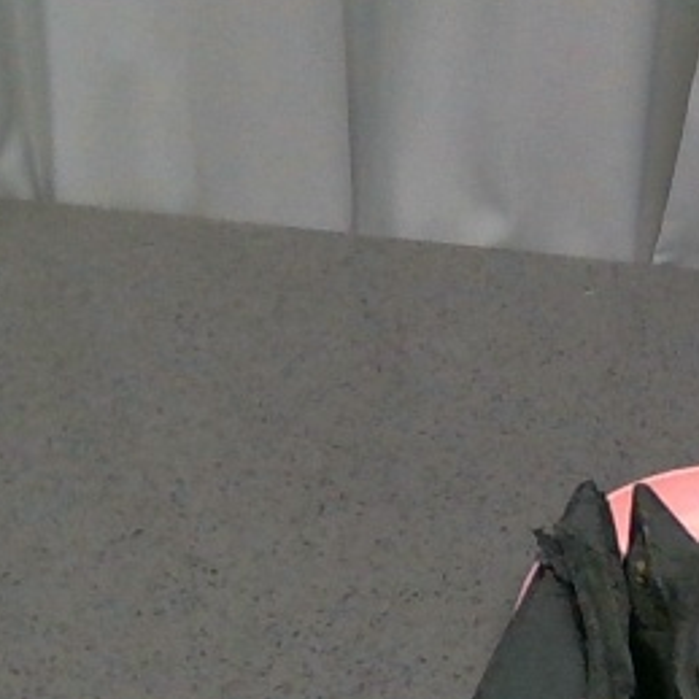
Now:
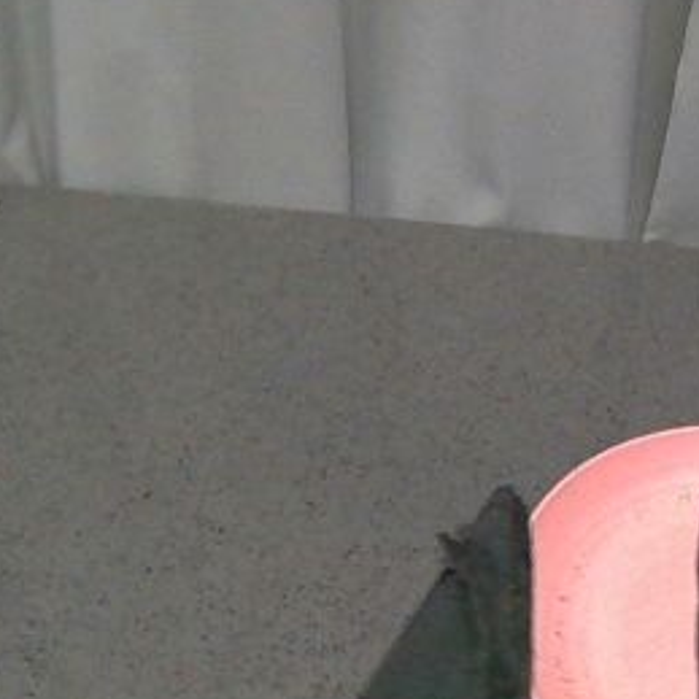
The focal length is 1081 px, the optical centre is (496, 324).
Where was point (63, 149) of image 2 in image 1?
[58, 163]
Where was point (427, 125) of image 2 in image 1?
[432, 142]
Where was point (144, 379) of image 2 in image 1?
[137, 406]
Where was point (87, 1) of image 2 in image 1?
[83, 13]
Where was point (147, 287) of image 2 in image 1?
[142, 308]
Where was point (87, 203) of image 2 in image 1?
[82, 219]
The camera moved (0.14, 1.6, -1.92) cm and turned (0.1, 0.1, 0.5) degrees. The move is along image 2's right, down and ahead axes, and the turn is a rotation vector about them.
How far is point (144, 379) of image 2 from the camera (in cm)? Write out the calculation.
Same point in image 1: (137, 406)
Lens distortion: small
Corrected for the turn = (137, 406) rotated by (-0.1, -0.1, -0.5) degrees = (136, 411)
Shift in y = 411 - 379 = 32 px
Pixels from centre = 411 - 324 = 87 px
Depth = (focal length × move down - pixels from centre × move ahead) / shift = (1081 × 1.6 - 87 × (-1.92)) / 32 = (1729.6 - (-167.04)) / 32 = 1896.64 / 32 = 59.3 cm
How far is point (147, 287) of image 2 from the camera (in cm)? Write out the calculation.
Same point in image 1: (142, 308)
Lens distortion: small
Corrected for the turn = (142, 308) rotated by (-0.1, -0.1, -0.5) degrees = (140, 313)
Shift in y = 313 - 287 = 26 px
Pixels from centre = 313 - 324 = -11 px
Depth = (focal length × move down - pixels from centre × move ahead) / shift = (1081 × 1.6 - (-11) × (-1.92)) / 26 = (1729.6 - 21.12) / 26 = 1708.48 / 26 = 65.7 cm
